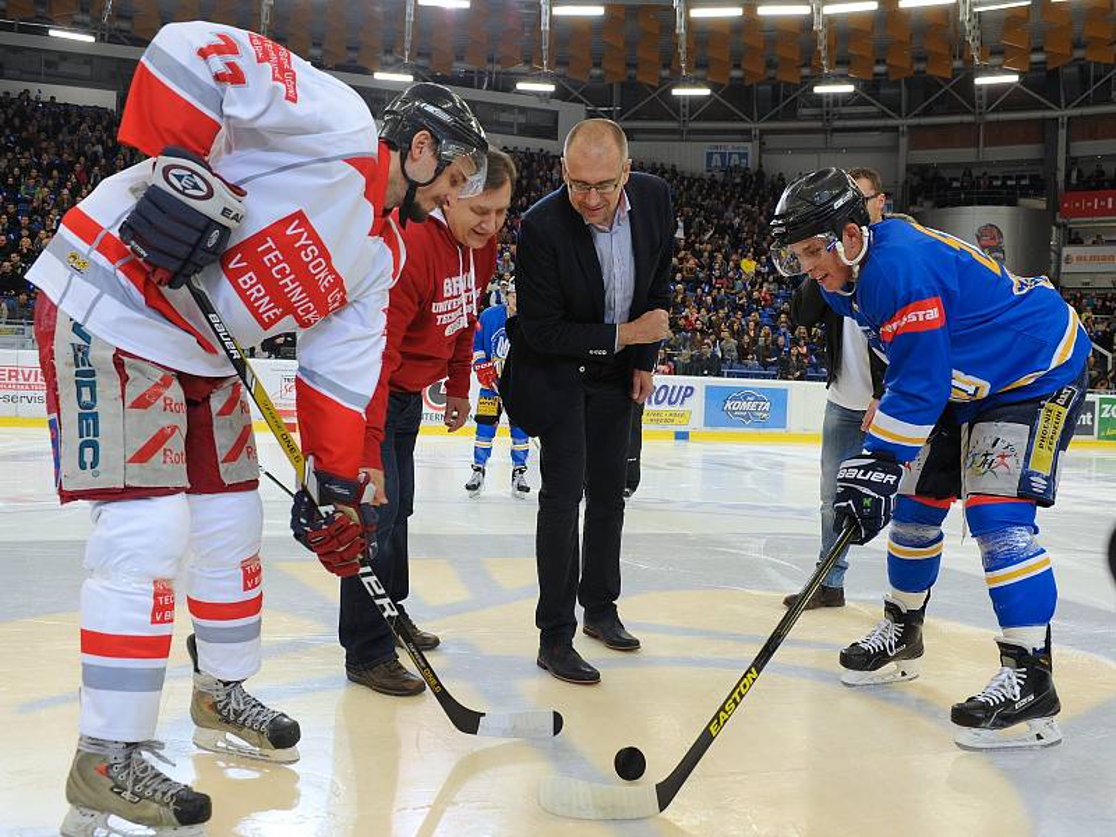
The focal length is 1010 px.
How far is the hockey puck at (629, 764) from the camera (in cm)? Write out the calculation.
Endpoints: (629, 746), (629, 782)
Physical size ≈ 6.9 cm
Size in pixels = 782 - 746 = 36 px
Depth = focal length · physical size / size in pixels = 1010 · 6.9 / 36 = 193.6 cm
